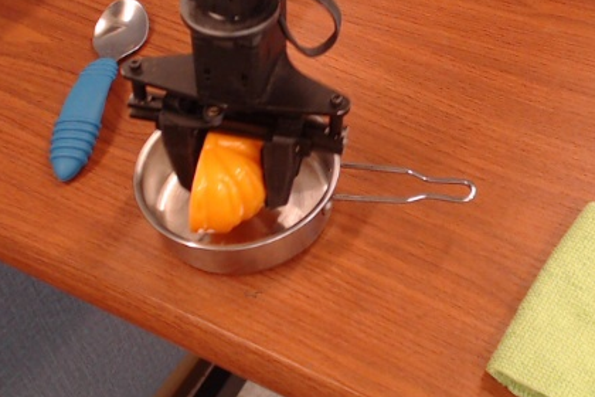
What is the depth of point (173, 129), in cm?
38.5
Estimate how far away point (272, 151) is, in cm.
38.4
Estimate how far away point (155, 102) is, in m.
0.393
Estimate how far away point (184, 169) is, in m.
0.403
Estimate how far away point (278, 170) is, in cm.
39.3
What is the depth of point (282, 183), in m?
0.399
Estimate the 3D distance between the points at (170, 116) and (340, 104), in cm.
7.7
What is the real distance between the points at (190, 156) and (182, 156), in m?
0.004
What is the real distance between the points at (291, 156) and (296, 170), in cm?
1.1
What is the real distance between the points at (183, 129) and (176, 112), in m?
0.008
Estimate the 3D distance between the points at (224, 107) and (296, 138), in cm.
3.4
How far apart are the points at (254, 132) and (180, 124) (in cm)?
3.3
